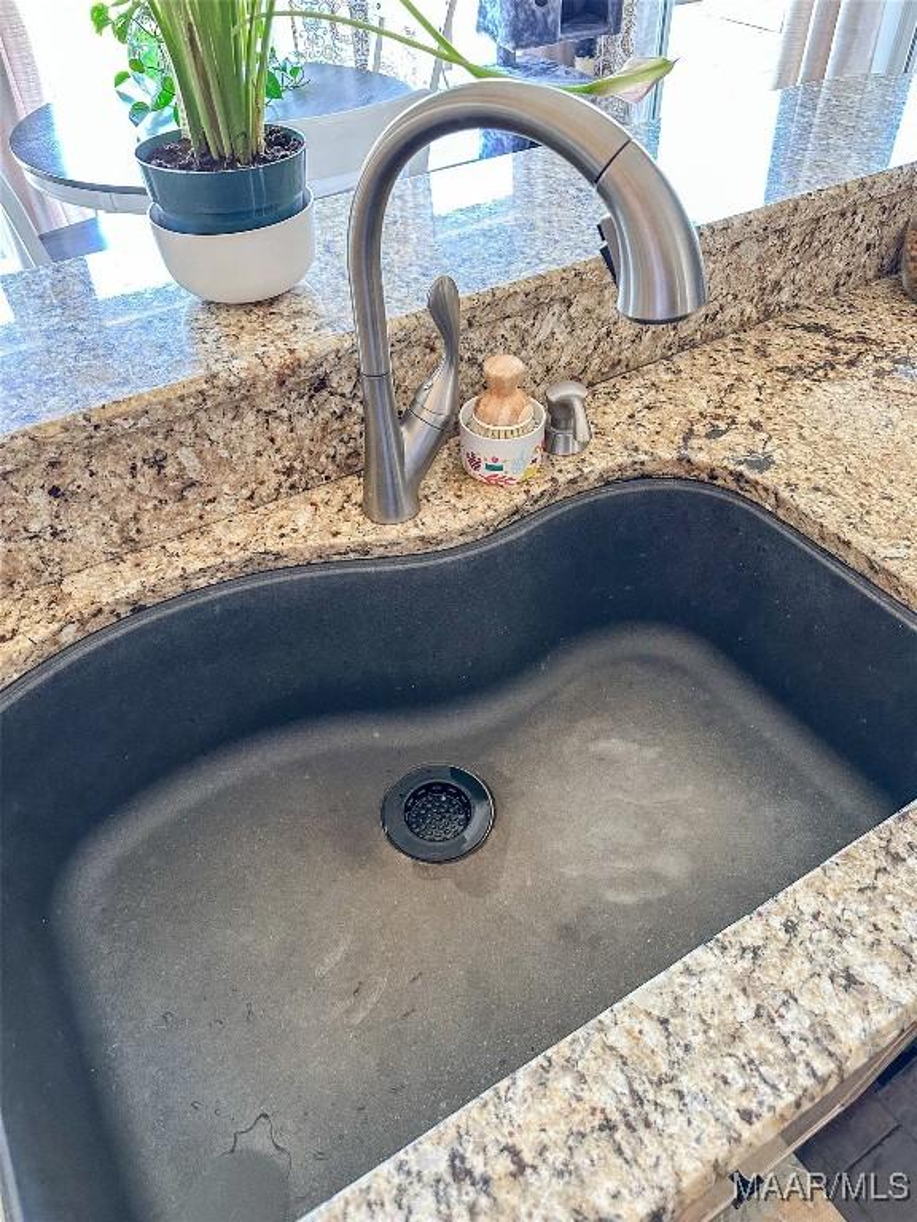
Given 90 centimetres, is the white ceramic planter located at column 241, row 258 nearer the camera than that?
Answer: no
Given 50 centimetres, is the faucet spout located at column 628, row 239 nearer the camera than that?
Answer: no
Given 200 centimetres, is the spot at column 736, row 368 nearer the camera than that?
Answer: yes
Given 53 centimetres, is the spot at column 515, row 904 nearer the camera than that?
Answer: no
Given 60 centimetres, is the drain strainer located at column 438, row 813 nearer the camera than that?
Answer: no
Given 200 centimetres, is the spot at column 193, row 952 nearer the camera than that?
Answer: yes
